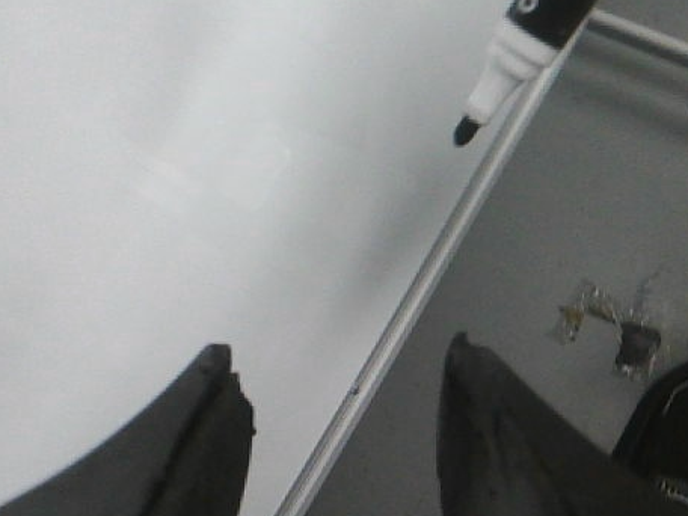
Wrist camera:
What distance separates the surface at column 285, row 421 from the camera, in cm? A rough figure will do. Number only.
=> 37
What distance separates the surface at column 584, row 373 from the camera, in cm? A rough figure will do. Number only.
=> 110
What distance separates the surface at column 494, row 70 from the camera, in cm? A rough figure will do. Number only.
=> 16
What distance separates the surface at column 89, row 26 from the camera, in cm? A rough figure will do. Number only.
=> 26
What distance separates the surface at column 554, row 53 from the camera, in cm? A rough figure will do. Number only.
=> 15
What distance separates the surface at column 299, row 492 from the camera, in cm? A rough figure will do. Number only.
=> 39
